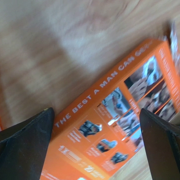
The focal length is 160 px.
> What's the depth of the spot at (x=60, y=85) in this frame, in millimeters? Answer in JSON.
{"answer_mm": 146}
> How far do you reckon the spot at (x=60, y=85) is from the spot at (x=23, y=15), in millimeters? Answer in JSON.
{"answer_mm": 60}
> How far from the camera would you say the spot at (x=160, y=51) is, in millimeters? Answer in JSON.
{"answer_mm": 145}
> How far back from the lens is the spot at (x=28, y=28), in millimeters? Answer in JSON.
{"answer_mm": 119}
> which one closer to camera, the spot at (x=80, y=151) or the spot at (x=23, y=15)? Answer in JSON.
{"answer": "spot at (x=23, y=15)"}
